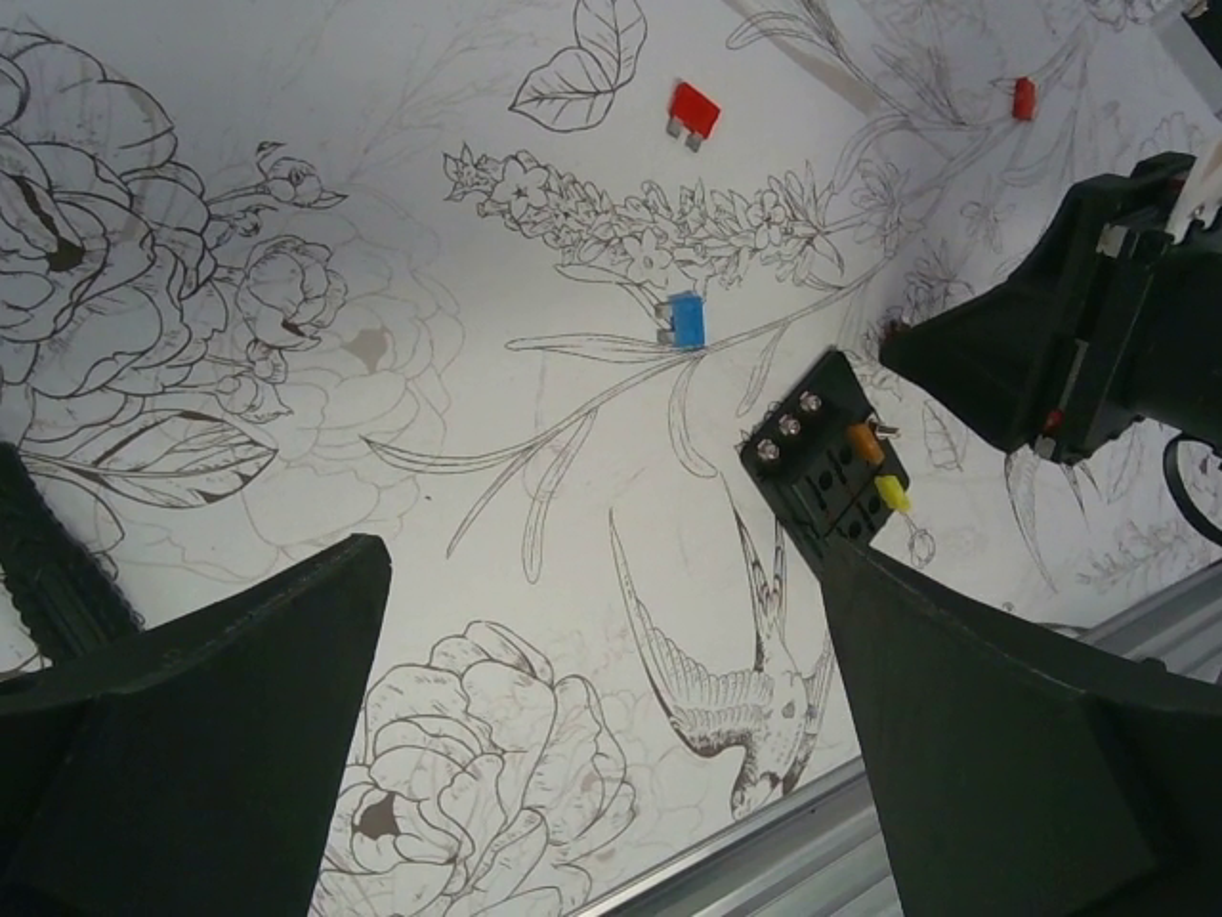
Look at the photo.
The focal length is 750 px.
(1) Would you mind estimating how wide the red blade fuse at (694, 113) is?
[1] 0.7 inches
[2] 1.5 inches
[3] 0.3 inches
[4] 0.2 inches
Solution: 1
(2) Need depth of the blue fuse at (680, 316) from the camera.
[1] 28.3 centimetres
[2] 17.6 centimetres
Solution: 1
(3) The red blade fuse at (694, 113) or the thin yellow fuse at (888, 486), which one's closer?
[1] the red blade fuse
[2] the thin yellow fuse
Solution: 1
